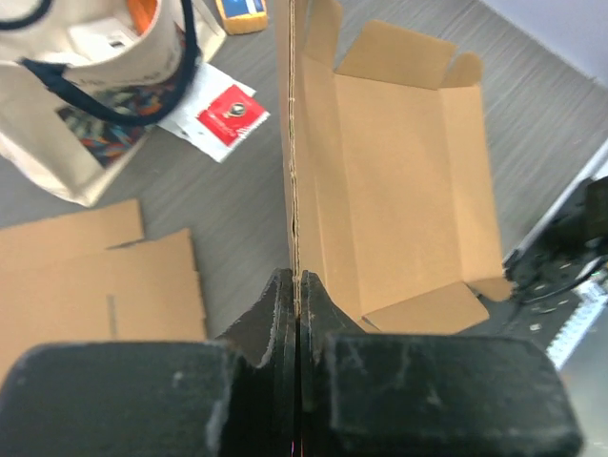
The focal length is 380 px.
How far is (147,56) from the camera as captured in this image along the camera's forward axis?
351 millimetres

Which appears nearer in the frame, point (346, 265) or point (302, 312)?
point (302, 312)

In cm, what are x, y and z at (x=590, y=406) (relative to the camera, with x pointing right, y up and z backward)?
(35.8, -22.3, -46.2)

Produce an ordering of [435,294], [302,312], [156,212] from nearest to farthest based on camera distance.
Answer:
[302,312] → [435,294] → [156,212]

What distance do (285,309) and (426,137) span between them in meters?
0.388

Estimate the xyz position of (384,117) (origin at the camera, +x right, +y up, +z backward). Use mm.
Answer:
(88, 120, -407)

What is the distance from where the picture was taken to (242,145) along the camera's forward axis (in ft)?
1.777

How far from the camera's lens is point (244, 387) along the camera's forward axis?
0.039 m

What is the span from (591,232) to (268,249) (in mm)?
376

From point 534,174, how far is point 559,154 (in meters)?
0.055

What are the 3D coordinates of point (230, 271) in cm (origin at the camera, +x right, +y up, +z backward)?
(-9.7, -5.6, -49.3)

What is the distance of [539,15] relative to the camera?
588 millimetres

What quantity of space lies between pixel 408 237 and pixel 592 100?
423mm

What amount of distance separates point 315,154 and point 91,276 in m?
0.350

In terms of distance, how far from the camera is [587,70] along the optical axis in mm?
586

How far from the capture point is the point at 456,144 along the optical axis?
44.9 centimetres

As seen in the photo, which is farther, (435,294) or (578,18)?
(578,18)

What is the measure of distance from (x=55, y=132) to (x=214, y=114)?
208 millimetres

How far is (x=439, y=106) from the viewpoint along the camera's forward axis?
0.445m

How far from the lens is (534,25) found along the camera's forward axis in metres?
0.598

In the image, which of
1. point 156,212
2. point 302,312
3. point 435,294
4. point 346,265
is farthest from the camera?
point 156,212

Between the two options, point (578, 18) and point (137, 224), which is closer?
point (137, 224)

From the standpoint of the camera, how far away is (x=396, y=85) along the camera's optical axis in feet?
1.370
